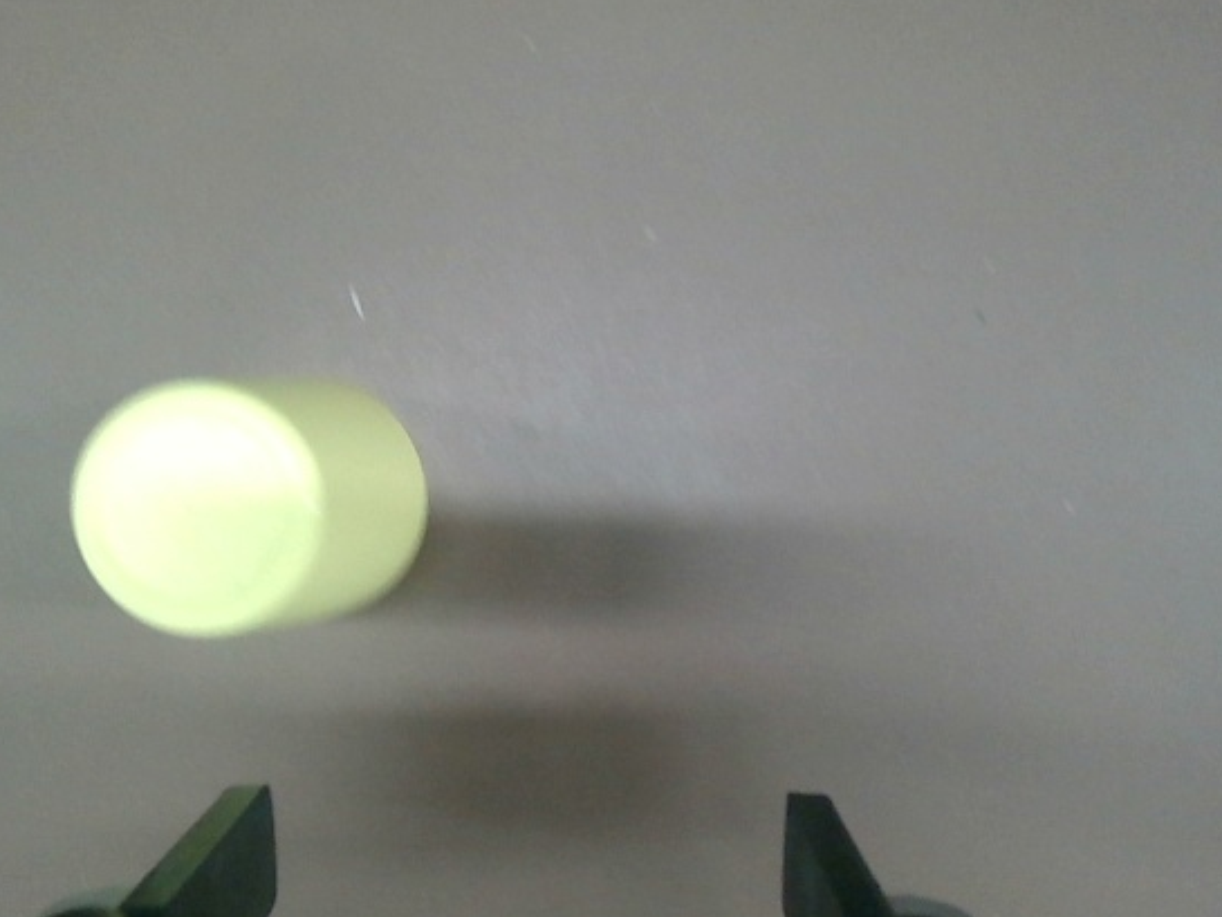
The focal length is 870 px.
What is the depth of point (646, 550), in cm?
27.6
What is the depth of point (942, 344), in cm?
27.6
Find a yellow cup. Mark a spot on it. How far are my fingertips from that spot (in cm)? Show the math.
Where the fingertips would meet: at (538, 812), depth ≈ 16.4 cm
Yellow cup: at (238, 505), depth ≈ 18.8 cm
Ahead = object depth − fingertip depth = 18.8 − 16.4 = 2.4 cm
Right of the fingertips ≈ -6.7 cm
Down from the fingertips ≈ -5.8 cm
Straight-line distance = √(ahead² + right² + down²) = √(2.4² + (-6.7)² + (-5.8)²) = 9.2 cm
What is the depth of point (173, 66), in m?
0.267
